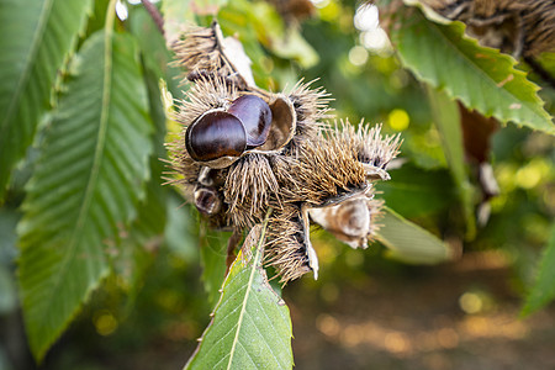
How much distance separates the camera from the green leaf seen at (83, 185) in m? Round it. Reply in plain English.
In this image, the depth of the green leaf seen at (83, 185) is roughly 0.28 meters.
